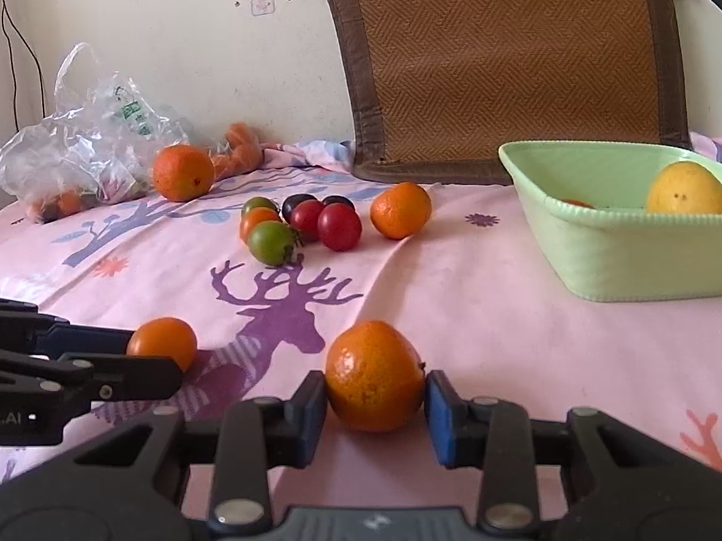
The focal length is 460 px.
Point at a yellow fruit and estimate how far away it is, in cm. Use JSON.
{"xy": [691, 193], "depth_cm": 19.8}
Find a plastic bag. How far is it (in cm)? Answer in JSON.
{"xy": [84, 150], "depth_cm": 49.4}
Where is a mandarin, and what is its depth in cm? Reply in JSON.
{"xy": [373, 375], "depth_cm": 13.2}
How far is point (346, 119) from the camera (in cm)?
55.0
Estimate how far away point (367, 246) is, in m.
0.300
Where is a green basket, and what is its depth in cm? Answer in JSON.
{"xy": [648, 261], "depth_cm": 18.9}
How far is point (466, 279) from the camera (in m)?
0.248
